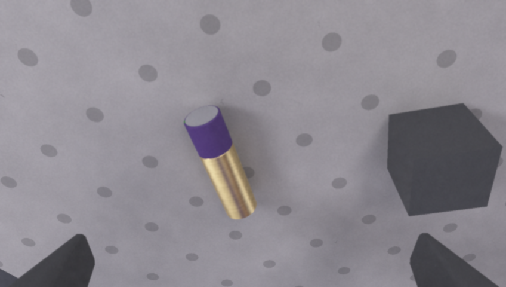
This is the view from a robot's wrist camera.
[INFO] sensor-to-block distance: 12.2 cm.
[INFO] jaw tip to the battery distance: 3.5 cm.
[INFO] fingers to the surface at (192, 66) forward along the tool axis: 4.4 cm.
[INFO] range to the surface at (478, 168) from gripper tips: 8.0 cm.
